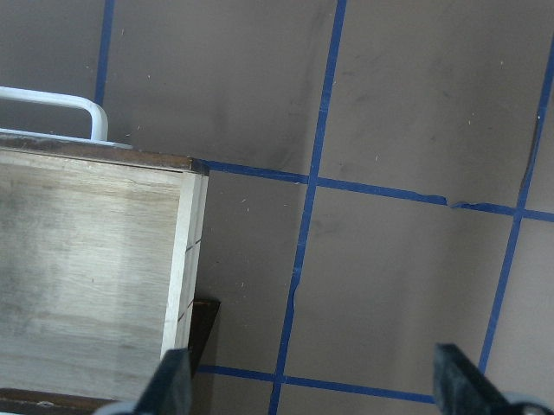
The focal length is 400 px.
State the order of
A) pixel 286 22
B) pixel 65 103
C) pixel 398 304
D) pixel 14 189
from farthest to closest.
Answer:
pixel 398 304 → pixel 286 22 → pixel 14 189 → pixel 65 103

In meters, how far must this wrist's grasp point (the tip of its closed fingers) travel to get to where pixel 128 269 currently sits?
0.217

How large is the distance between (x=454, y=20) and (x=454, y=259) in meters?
0.260

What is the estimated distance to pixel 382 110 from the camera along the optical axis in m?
0.433

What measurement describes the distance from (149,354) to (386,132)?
1.051 ft

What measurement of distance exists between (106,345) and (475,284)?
0.392 m

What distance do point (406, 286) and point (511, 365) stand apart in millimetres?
162

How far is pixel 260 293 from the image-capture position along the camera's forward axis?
1.509ft

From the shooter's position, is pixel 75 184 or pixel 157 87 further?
pixel 157 87

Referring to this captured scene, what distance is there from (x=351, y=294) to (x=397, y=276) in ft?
0.184

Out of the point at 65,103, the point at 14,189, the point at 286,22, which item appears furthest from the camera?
the point at 286,22

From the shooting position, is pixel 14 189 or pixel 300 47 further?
pixel 300 47

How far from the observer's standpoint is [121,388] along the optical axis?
335 millimetres

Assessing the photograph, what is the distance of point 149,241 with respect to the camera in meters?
0.330

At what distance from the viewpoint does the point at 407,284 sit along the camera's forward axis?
1.508ft

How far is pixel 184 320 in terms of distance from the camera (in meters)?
0.316

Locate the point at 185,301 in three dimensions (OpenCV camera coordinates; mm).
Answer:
(-71, 71, 309)

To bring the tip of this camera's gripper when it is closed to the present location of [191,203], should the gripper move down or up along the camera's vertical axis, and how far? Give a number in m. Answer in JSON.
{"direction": "up", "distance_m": 0.062}

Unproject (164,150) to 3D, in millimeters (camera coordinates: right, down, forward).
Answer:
(-123, -64, 438)

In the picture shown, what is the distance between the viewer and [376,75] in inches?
16.87

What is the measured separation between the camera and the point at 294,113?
43.3 cm

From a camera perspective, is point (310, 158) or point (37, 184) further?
point (310, 158)

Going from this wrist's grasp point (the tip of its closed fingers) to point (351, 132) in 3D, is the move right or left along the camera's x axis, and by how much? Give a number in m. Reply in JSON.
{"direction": "right", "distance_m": 0.068}

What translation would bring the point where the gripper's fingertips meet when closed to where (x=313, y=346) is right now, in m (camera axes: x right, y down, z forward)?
(0.029, 0.102, 0.308)

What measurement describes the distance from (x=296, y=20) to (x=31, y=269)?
0.344 m

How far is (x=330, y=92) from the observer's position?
0.431 meters

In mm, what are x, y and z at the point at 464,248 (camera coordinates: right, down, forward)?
(211, 45, 455)
